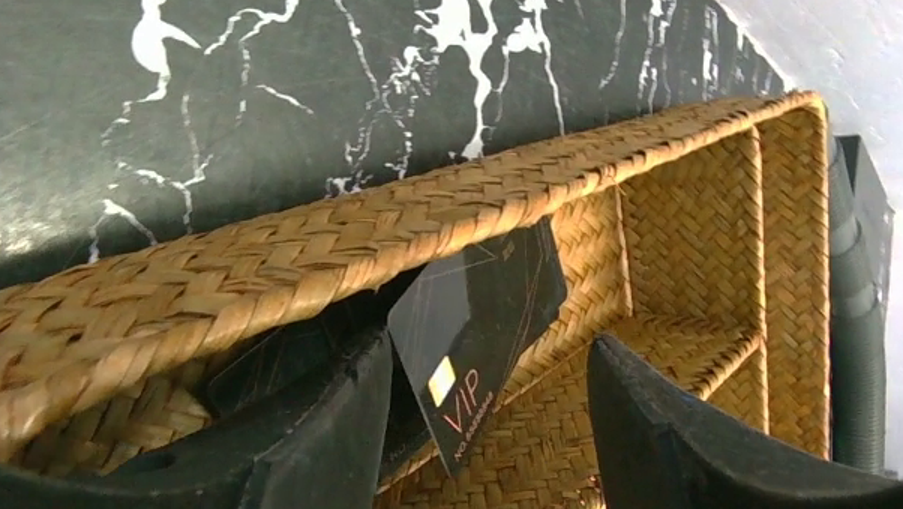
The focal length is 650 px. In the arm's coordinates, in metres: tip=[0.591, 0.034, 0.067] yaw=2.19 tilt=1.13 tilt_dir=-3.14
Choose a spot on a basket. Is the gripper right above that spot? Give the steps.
Basket: at (38, 379)
Going straight down, the gripper lands at: (441, 337)
Gap right in the image ≈ -0.089 m
Gap up in the image ≈ 0.007 m (as if seen from straight overhead; perspective puts the point's pixel below the landing spot)
Image right, in the arm's axes = (cos(yaw), sin(yaw)) = (cos(2.19), sin(2.19)) = (-0.580, 0.814)
Image up, in the arm's axes = (-sin(yaw), cos(yaw)) = (-0.814, -0.580)
Move = gap right · image right + gap up · image up = -0.089 · (-0.580, 0.814) + 0.007 · (-0.814, -0.580) = (0.046, -0.077) m
Target = tip + move = (0.591, 0.034) + (0.046, -0.077) = (0.637, -0.043) m
Distance to move = √(0.046² + (-0.077)²) = 0.090 m
Lined up (within 0.02 m)? 0.090 ≥ 0.02, so no
